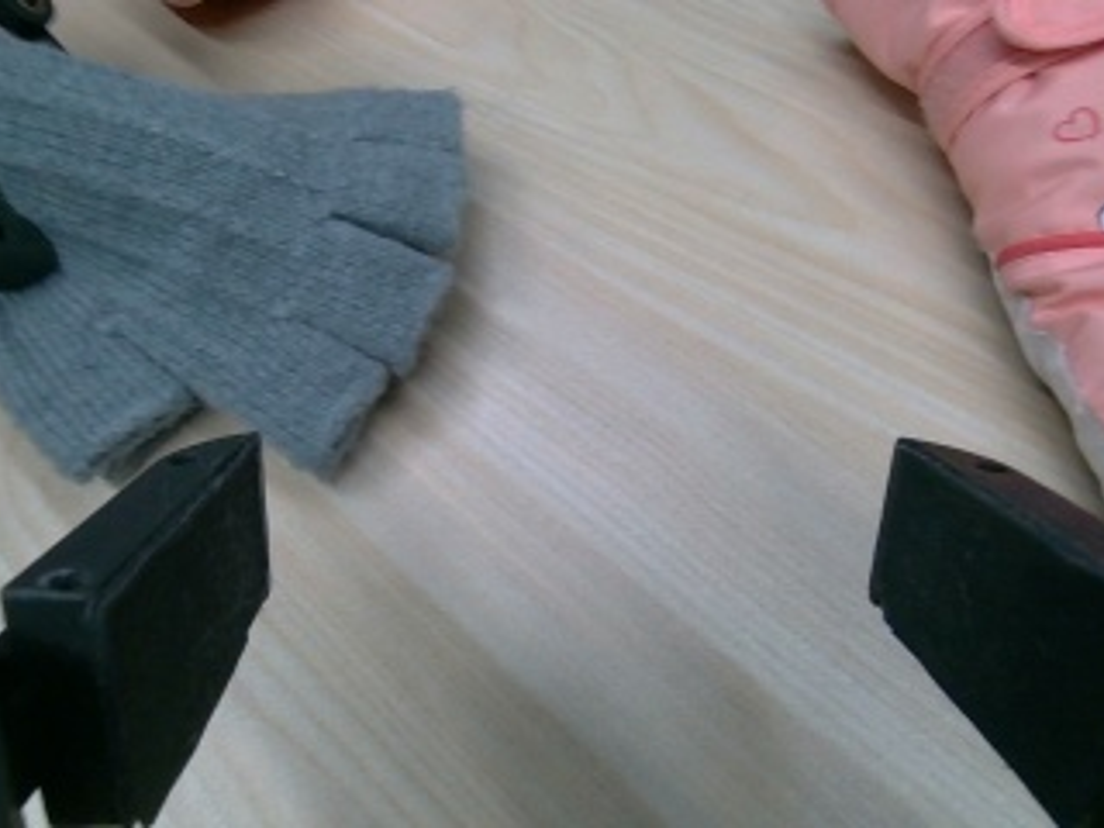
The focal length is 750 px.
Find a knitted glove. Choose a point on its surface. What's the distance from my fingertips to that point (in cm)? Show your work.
Where the fingertips would meet: at (554, 457), depth: about 11.2 cm
Knitted glove: at (246, 215), depth: about 15.8 cm
Forward = object depth - fingertip depth = 15.8 - 11.2 = 4.6 cm
Right of the fingertips: about -6.1 cm
Down from the fingertips: about -4.8 cm
Total distance = sqrt(forward^2 + right^2 + down^2) = sqrt(4.6^2 + (-6.1)^2 + (-4.8)^2) = 9.0 cm
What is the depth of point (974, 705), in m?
0.08
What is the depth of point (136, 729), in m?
0.06
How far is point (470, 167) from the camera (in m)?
0.20
